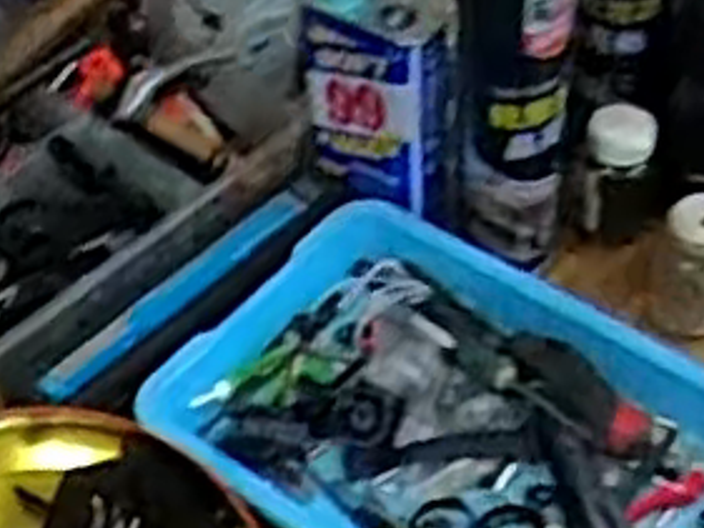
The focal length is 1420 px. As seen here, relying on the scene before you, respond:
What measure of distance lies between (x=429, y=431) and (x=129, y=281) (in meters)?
0.218

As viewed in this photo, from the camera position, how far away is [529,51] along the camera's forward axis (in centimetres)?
79.4

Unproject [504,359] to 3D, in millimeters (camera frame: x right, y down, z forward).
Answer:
(90, 56, 841)

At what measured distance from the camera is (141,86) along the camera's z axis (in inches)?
37.93

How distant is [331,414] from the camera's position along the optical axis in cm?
81.7

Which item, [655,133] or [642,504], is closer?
[642,504]

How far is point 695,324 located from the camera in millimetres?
905

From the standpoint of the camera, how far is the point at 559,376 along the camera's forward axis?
0.825 metres

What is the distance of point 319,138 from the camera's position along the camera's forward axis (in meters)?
0.930

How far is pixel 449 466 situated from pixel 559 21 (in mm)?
258

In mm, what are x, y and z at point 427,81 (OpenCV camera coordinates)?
(45, -111, 866)

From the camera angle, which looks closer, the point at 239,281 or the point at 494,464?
the point at 494,464

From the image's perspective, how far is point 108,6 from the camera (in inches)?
39.25

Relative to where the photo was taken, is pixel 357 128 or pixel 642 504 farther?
pixel 357 128

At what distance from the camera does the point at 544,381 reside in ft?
2.697

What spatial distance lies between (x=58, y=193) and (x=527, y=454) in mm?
345

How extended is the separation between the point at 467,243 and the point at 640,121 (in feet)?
0.466

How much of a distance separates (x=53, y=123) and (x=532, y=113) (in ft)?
1.029

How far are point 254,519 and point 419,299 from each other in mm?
192

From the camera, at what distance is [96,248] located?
35.27 inches

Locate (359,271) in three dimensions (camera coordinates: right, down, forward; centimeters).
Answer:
(0.5, 0.5, 91.1)
